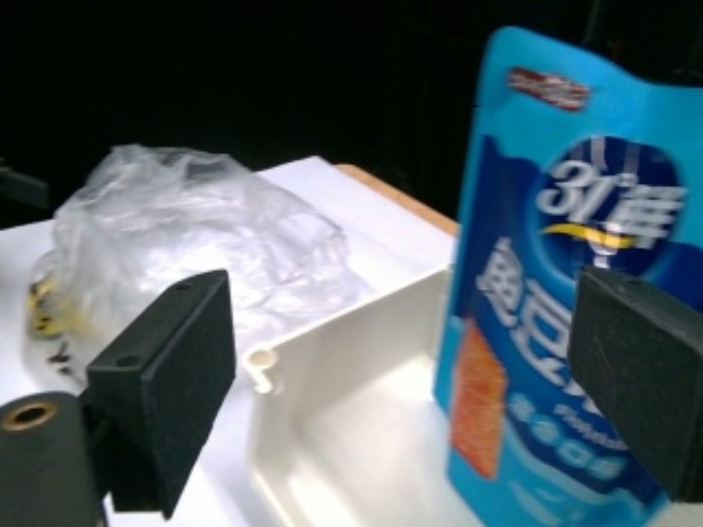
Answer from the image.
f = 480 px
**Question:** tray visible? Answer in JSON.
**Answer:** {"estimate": true}

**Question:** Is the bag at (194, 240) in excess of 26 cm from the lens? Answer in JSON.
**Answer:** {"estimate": true}

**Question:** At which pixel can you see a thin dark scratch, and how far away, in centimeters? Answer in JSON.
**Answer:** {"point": null, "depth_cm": null}

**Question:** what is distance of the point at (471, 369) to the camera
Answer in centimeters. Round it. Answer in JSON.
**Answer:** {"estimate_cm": 27}

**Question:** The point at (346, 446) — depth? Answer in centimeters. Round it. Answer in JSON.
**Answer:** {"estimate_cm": 33}

